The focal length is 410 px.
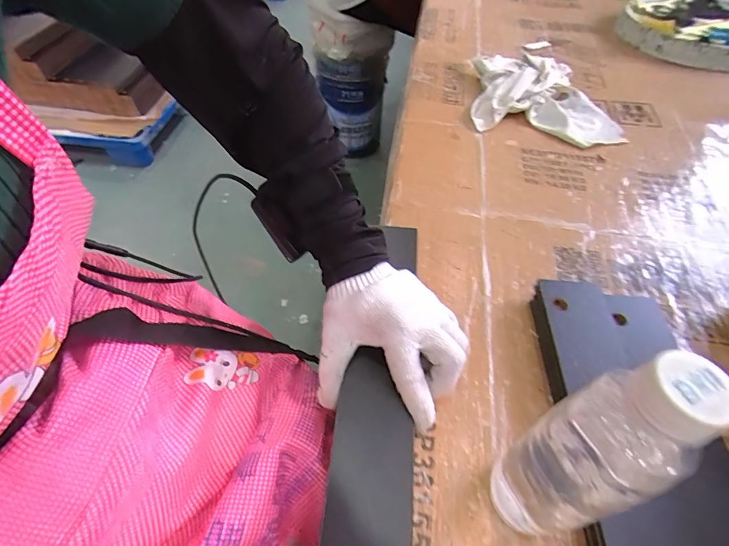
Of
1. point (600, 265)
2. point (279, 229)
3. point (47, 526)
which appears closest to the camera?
point (47, 526)

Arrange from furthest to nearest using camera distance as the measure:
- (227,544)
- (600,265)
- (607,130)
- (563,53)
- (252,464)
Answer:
(563,53), (607,130), (600,265), (252,464), (227,544)

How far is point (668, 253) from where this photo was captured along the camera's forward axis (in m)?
0.441

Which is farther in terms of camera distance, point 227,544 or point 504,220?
point 504,220

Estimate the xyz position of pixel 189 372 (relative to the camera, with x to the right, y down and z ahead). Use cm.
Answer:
(-15.2, 8.7, 35.4)

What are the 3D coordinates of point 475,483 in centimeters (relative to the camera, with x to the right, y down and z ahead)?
(8.3, 15.9, 30.5)

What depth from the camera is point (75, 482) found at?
0.252 m

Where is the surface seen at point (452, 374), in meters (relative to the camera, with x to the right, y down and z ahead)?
(0.068, 0.079, 0.317)

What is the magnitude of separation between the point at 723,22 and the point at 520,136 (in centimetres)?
46.6

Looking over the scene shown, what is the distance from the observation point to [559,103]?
1.946 feet

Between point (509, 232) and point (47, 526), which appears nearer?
point (47, 526)

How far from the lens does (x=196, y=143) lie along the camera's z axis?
1.632 m

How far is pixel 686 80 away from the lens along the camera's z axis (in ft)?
2.147

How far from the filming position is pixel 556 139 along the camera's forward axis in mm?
559

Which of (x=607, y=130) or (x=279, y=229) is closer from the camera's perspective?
(x=279, y=229)

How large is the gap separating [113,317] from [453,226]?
34.6 cm

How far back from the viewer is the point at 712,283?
416 mm

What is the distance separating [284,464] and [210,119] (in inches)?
11.48

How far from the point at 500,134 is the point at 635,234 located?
0.219m

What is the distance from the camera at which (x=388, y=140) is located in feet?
5.367

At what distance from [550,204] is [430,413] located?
0.313 meters

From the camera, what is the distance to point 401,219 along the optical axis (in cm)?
48.0

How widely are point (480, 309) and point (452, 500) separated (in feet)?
0.572
